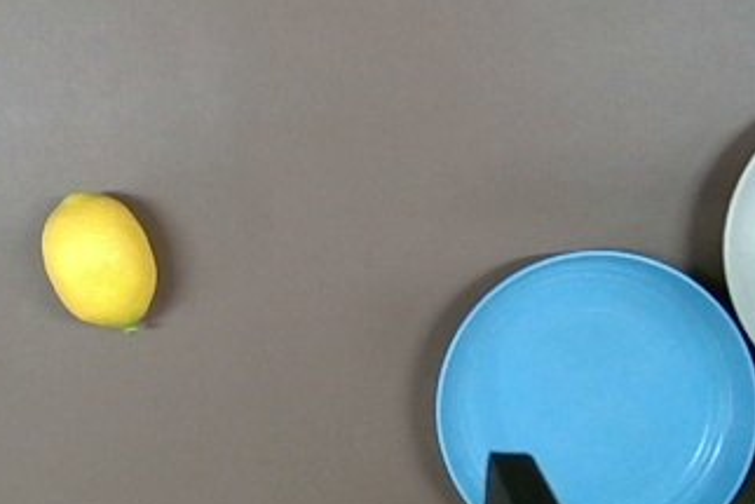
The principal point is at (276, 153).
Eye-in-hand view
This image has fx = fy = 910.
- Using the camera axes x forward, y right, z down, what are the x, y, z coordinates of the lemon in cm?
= (53.7, -10.7, 5.6)
